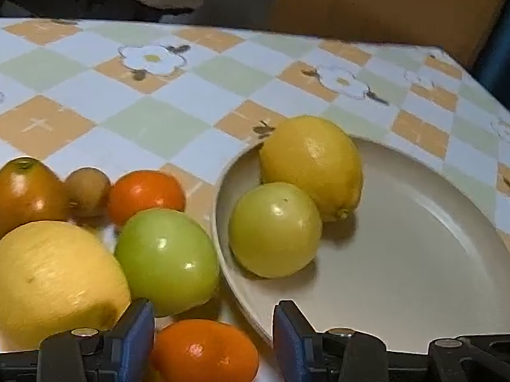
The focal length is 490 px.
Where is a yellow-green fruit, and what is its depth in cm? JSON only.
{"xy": [276, 231], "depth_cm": 23.2}
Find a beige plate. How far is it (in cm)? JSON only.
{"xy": [433, 277], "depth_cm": 27.2}
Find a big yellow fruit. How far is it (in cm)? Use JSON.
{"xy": [55, 280], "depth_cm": 16.4}
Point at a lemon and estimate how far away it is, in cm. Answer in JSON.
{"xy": [312, 165], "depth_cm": 25.8}
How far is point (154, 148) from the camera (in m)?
0.31
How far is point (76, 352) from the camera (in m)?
0.10
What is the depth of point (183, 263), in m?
0.20
